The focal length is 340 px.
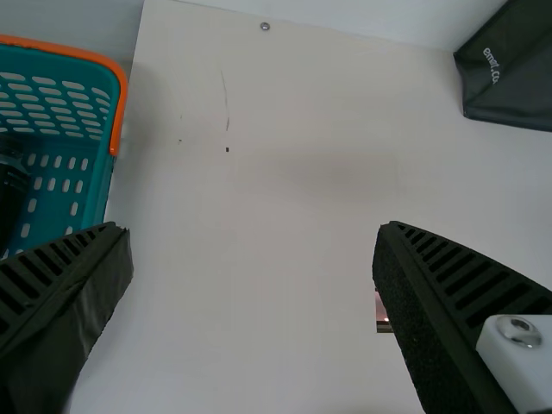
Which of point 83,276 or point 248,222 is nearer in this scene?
point 83,276

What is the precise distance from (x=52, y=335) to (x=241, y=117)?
15.51 inches

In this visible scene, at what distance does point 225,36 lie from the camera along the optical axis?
474 mm

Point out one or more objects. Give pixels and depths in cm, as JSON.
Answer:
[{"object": "basket", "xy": [95, 185], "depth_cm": 32.3}]

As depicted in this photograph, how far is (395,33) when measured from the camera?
0.520 meters

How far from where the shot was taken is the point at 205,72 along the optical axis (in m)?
0.450

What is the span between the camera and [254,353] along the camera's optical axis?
0.356 m

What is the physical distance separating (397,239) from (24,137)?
0.589 m

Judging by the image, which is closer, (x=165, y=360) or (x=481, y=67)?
(x=165, y=360)

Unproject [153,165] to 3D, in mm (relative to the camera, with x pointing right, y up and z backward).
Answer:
(-145, 43, -397)

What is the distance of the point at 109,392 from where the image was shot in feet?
1.048

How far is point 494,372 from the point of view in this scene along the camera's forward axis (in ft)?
0.200

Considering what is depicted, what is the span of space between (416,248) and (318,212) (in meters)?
0.324

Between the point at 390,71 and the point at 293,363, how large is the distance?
43.5cm

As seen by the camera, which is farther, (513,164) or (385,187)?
(513,164)

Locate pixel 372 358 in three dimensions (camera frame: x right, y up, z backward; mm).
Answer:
(109, -178, -379)

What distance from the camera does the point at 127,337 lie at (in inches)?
13.27

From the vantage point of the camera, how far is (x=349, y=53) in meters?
0.510
